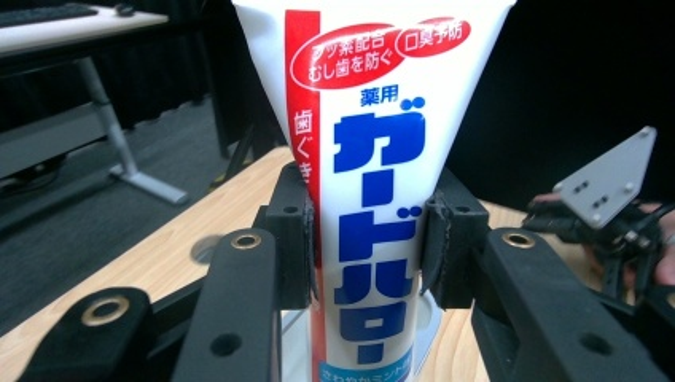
Question: Compared with the tube located at (370, 198), is the point at (156, 101) closer to the camera?
[A] Yes [B] No
Answer: B

Question: Of the point at (233, 250) and the point at (386, 304), which lies nearer to the camera?
[A] the point at (386, 304) [B] the point at (233, 250)
Answer: B

Question: Checking: how far is the tube located at (370, 198) from the point at (360, 202)?
Answer: 3 mm

